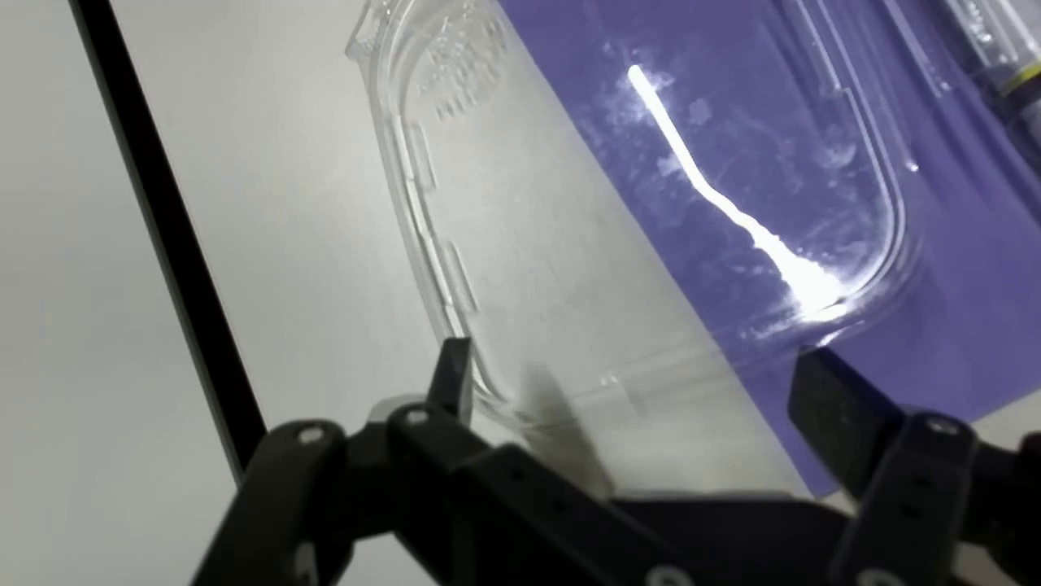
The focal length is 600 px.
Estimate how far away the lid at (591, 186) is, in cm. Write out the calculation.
Physical span: about 16.5 cm
Opposite edges: (401, 222), (895, 131)
Span in the image = sqrt((895 - 401)^2 + (222 - 131)^2) = 502 px
Depth = focal length * physical span / span in the image = 600 * 16.5 / 502 = 19.7 cm
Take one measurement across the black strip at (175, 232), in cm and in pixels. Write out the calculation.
Physical span: about 1.8 cm
Opposite edges: (152, 241), (192, 227)
Span in the image = sqrt((192 - 152)^2 + (241 - 227)^2) = 42 px
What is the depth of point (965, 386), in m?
0.17
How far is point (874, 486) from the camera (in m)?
0.09
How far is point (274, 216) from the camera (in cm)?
23.2
